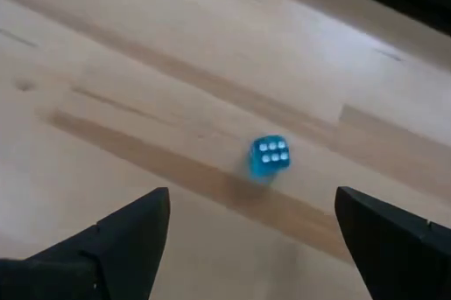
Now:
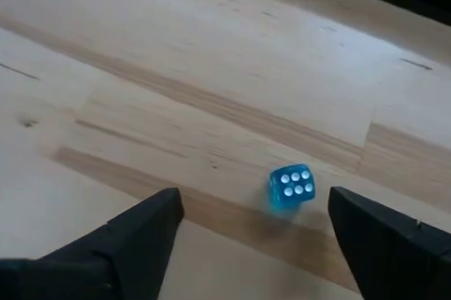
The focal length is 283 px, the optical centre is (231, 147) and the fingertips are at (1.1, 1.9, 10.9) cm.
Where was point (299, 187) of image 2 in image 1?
[275, 155]
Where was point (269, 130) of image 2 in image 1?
[253, 107]
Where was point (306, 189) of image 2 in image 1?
[281, 157]
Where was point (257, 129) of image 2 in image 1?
[241, 107]
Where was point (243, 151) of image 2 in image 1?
[229, 125]
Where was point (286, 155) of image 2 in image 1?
[267, 129]
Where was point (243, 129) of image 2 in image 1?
[228, 103]
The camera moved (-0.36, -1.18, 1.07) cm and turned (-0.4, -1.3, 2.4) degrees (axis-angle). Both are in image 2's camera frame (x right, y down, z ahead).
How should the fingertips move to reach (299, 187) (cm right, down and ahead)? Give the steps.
In image 1: (275, 155)
Lens distortion: small
With the camera's turn undone = (275, 155) rotated by (0.4, 1.3, -2.4) degrees = (282, 151)
Disparity in y = 151 - 187 = -36 px
Pixels from centre = 151 - 147 = 4 px
Depth = (focal length · move down - pixels from centre · move ahead) / disparity = (283 · (-1.18) - 4 · 1.07) / (-36) = (-333.94 - 4.28) / (-36) = -338.22 / (-36) = 9.4 cm
Right of the camera = (x - centre x) · depth / focal length = (299 - 231) · 9.4 / 283 = 2.3 cm
Down from the camera = (y - centre y) · depth / focal length = (187 - 147) · 9.4 / 283 = 1.3 cm
From the fingertips = (right, down, depth) - fingertips = (2.3, 1.3, 9.4) - (1.1, 1.9, 10.9) = (1.2, -0.6, -1.5) cm
If I closed now, would that point be between the fingertips? maybe
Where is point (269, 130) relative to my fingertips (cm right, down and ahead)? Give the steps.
In image 1: (253, 107)
Lens distortion: small
With the camera's turn undone = (253, 107) rotated by (0.4, 1.3, -2.4) degrees = (258, 104)
Disparity in y = 104 - 130 = -26 px
Pixels from centre = 104 - 147 = -43 px
Depth = (focal length · move down - pixels from centre · move ahead) / disparity = (283 · (-1.18) - (-43) · 1.07) / (-26) = (-333.94 - (-46.01)) / (-26) = -287.93 / (-26) = 11.1 cm
Right of the camera = (x - centre x) · depth / focal length = (269 - 231) · 11.1 / 283 = 1.5 cm
Down from the camera = (y - centre y) · depth / focal length = (130 - 147) · 11.1 / 283 = -0.7 cm
From the fingertips = (right, down, depth) - fingertips = (1.5, -0.7, 11.1) - (1.1, 1.9, 10.9) = (0.4, -2.6, 0.2) cm
If I closed now, would that point be between the fingertips? no
